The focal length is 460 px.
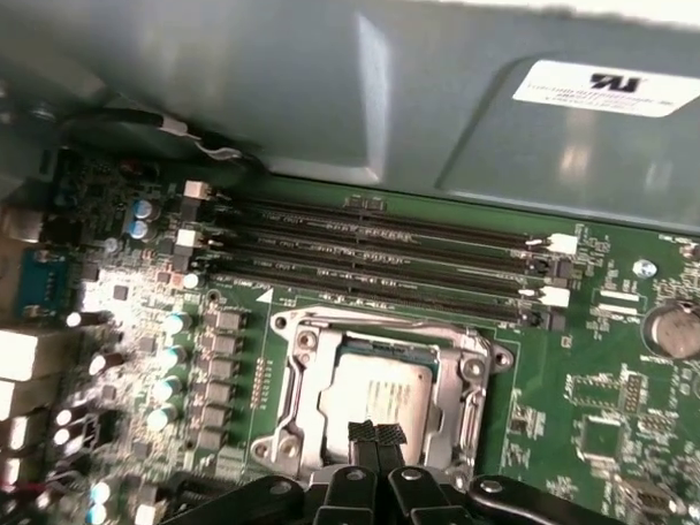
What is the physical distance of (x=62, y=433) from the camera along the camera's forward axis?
0.623 ft

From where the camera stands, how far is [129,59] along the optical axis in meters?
0.112

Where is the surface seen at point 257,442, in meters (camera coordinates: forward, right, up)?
(0.194, -0.040, -0.078)

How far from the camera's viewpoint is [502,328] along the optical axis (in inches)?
7.51

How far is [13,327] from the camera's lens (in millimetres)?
183

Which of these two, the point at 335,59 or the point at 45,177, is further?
the point at 45,177

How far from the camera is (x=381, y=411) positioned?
0.607 ft

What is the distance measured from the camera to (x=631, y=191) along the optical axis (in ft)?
0.486

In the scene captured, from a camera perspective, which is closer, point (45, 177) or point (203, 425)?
point (45, 177)

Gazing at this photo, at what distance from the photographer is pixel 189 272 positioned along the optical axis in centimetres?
18.6

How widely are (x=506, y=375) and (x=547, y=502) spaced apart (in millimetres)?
94

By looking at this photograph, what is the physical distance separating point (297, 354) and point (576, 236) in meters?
0.127

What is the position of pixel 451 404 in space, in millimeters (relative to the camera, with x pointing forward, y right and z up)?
(184, 41, -58)

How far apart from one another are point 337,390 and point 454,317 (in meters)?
0.057

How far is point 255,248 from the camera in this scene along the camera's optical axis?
0.649 feet

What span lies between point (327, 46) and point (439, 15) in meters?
0.027

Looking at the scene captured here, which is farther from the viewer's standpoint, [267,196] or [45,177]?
[267,196]

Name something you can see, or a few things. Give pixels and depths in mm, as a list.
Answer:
- green motherboard (601, 411): 187 mm
- cpu cover (463, 365): 186 mm
- round coin battery (678, 331): 180 mm
- grey case wall (326, 88): 110 mm
